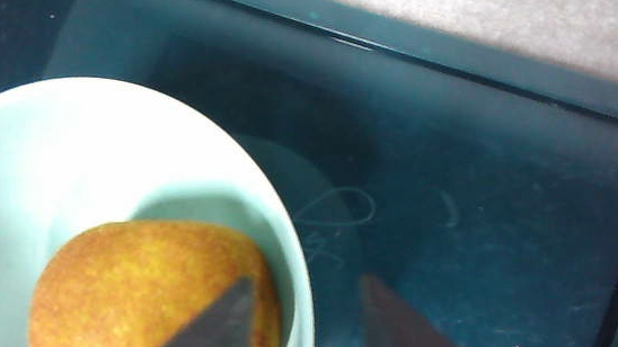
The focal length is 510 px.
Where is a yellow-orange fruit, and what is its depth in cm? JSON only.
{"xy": [137, 308], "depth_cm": 12.9}
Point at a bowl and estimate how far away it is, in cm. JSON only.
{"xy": [2, 194], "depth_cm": 15.5}
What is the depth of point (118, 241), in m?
0.139
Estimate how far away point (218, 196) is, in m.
0.154
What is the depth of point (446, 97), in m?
0.165
